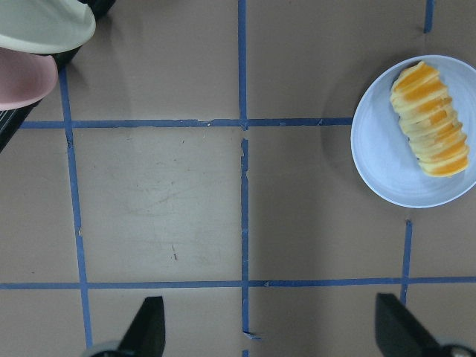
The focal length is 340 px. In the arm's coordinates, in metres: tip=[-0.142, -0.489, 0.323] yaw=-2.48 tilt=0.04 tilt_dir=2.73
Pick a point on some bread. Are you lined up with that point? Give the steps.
Bread: at (420, 98)
Where the gripper would land: (246, 186)
Gap right in the image ≈ 0.216 m
Gap up in the image ≈ 0.113 m
Image right, in the arm's axes = (cos(yaw), sin(yaw)) = (cos(-2.48), sin(-2.48)) = (-0.789, -0.614)
Image up, in the arm's axes = (-sin(yaw), cos(yaw)) = (0.614, -0.789)
Move = gap right × image right + gap up × image up = 0.216 × (-0.789, -0.614) + 0.113 × (0.614, -0.789) = (-0.101, -0.222) m
New position = tip + move = (-0.142, -0.489) + (-0.101, -0.222) = (-0.243, -0.711) m
Distance to move = √((-0.101)² + (-0.222)²) = 0.244 m
Lined up (within 0.02 m)? 0.244 ≥ 0.02, so no
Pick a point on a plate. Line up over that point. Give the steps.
Plate: at (385, 161)
Where the gripper would land: (246, 186)
Gap right in the image ≈ 0.195 m
Gap up in the image ≈ 0.031 m
Image right, in the arm's axes = (cos(yaw), sin(yaw)) = (cos(-2.48), sin(-2.48)) = (-0.789, -0.614)
Image up, in the arm's axes = (-sin(yaw), cos(yaw)) = (0.614, -0.789)
Move = gap right × image right + gap up × image up = 0.195 × (-0.789, -0.614) + 0.031 × (0.614, -0.789) = (-0.135, -0.144) m
New position = tip + move = (-0.142, -0.489) + (-0.135, -0.144) = (-0.277, -0.633) m
Distance to move = √((-0.135)² + (-0.144)²) = 0.197 m
Lined up to begin with (within 0.02 m)? 0.197 ≥ 0.02, so no
